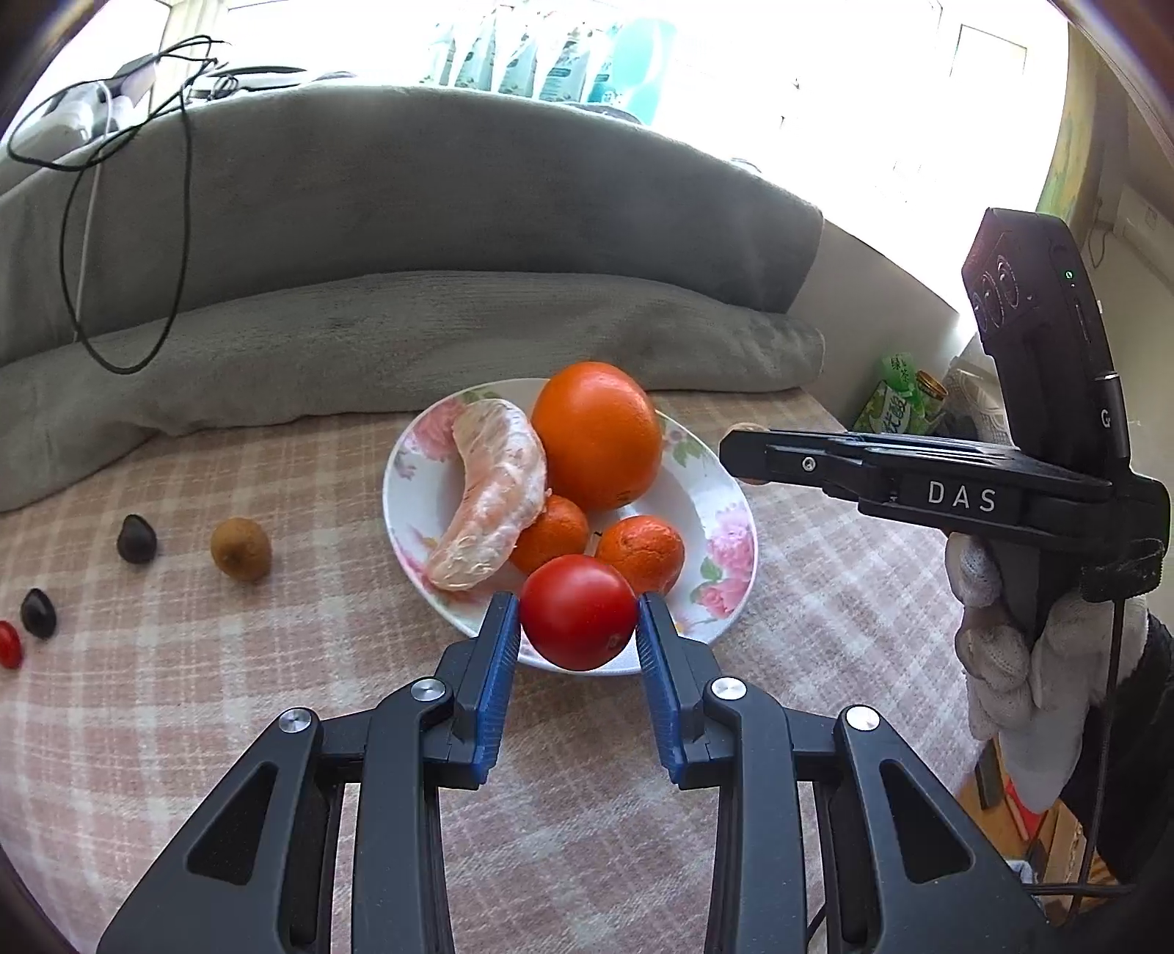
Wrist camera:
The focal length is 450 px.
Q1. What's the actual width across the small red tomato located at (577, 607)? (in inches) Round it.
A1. Approximately 1 in

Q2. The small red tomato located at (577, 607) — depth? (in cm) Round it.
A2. Approximately 11 cm

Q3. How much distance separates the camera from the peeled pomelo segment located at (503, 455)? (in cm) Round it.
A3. Approximately 17 cm

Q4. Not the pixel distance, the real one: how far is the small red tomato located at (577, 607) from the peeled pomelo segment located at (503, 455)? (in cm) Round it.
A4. Approximately 8 cm

